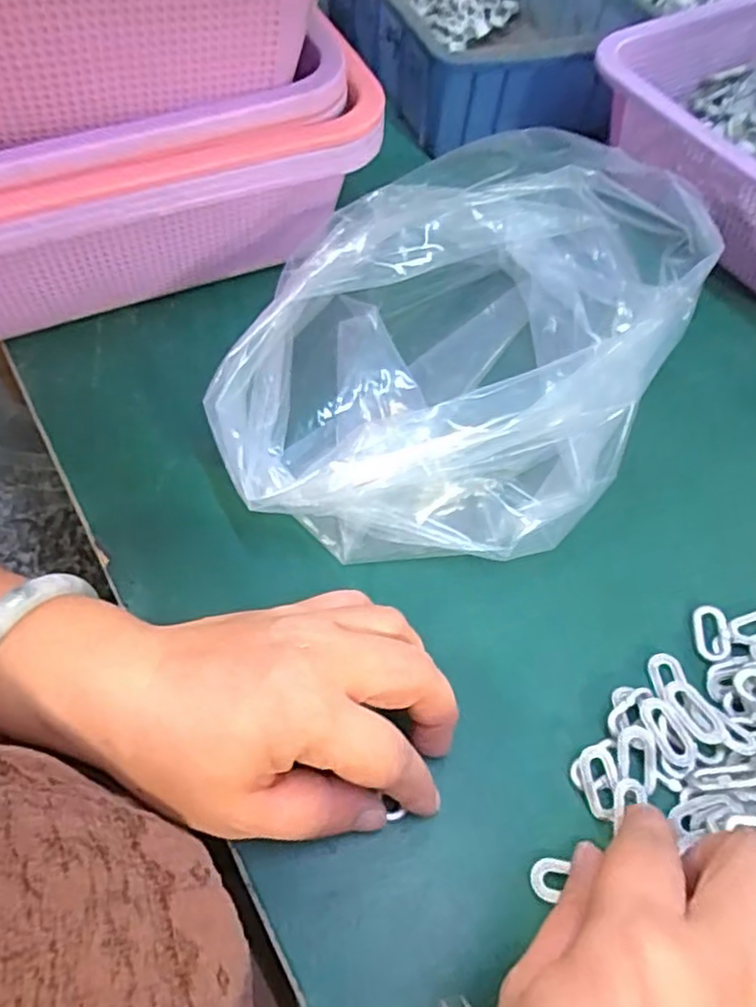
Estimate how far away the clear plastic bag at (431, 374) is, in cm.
32.0
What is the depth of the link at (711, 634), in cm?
29.9
